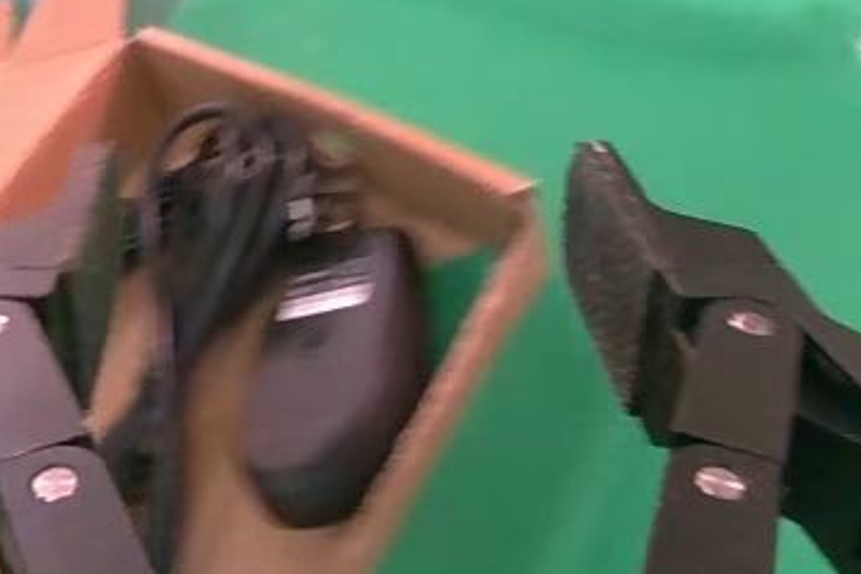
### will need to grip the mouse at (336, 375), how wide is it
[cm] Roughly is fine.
Just about 5 centimetres.

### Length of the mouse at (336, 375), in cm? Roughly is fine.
10 centimetres or so.

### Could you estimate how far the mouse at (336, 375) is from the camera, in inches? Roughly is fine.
13 inches or so.

